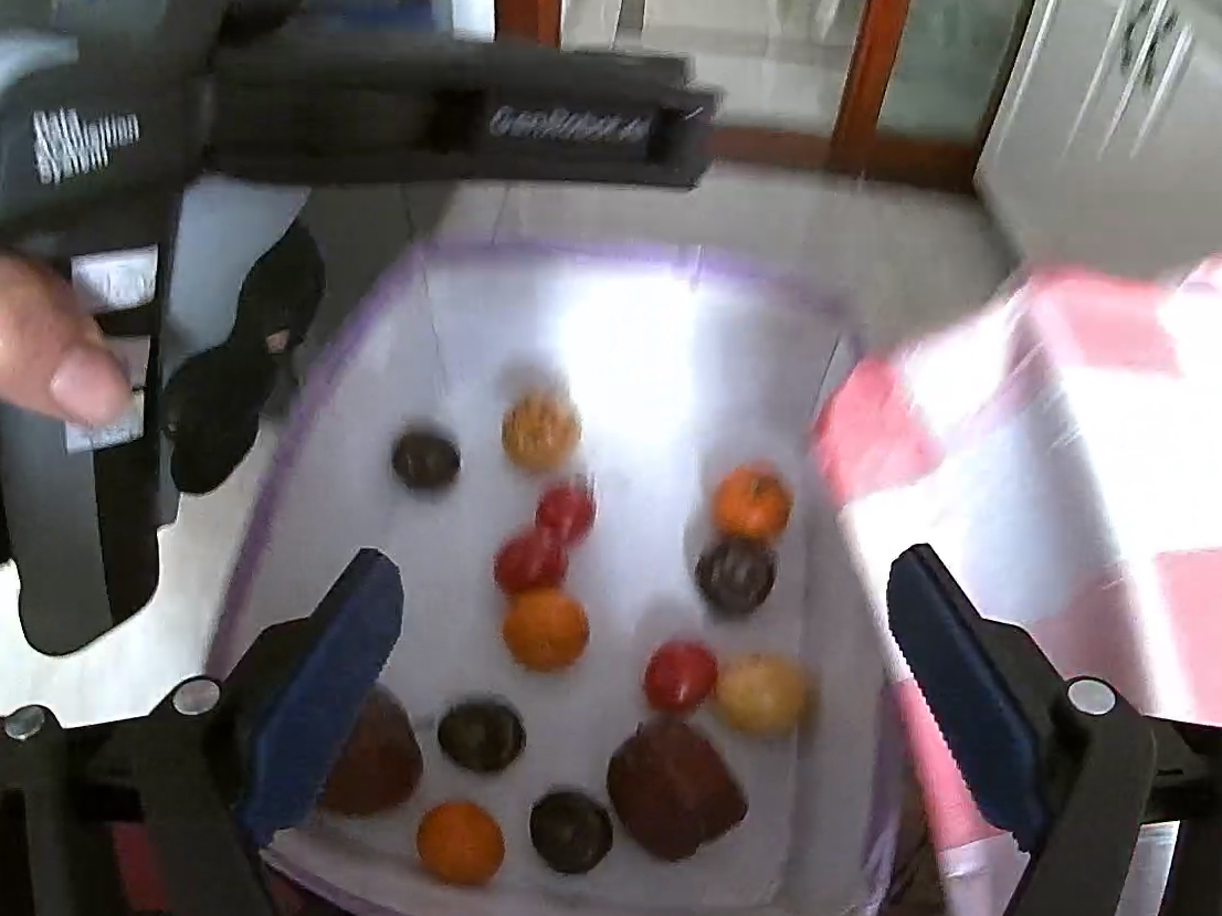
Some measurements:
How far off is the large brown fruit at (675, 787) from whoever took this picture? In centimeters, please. Approximately 25.5 centimeters.
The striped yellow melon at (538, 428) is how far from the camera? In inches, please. 15.4 inches or so.
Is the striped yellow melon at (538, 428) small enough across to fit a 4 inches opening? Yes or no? Yes.
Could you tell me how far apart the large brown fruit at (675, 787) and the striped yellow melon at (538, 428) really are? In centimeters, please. roughly 21.3 centimeters
